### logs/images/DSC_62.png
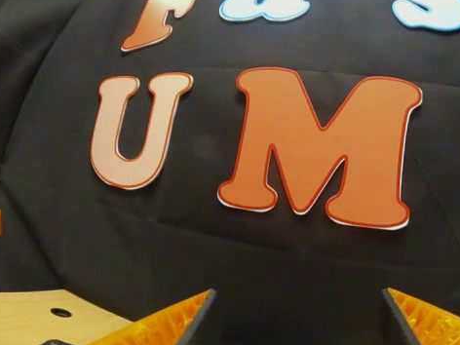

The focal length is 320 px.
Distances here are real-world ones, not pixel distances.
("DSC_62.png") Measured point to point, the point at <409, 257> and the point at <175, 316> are 48.4 cm apart.
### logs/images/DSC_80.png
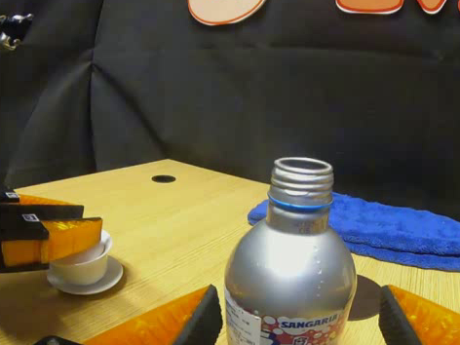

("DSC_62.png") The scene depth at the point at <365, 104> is 52.2 cm.
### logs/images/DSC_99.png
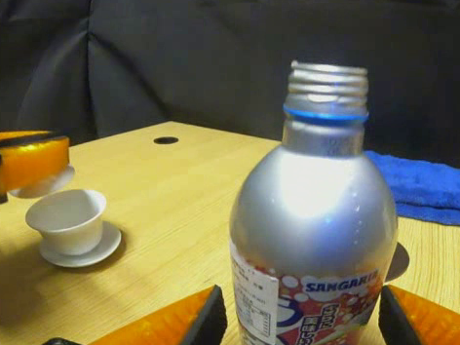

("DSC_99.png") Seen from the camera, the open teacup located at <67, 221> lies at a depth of 31.1 cm.
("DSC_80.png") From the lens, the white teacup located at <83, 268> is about 28.9 cm away.
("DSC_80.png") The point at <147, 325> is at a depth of 11.5 cm.
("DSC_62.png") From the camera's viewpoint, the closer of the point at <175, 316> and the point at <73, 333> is the point at <175, 316>.
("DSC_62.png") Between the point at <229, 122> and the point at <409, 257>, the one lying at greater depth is the point at <229, 122>.
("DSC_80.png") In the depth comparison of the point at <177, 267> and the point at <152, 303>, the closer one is the point at <152, 303>.
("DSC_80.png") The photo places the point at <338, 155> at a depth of 54.5 cm.
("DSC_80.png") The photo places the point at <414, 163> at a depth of 45.8 cm.
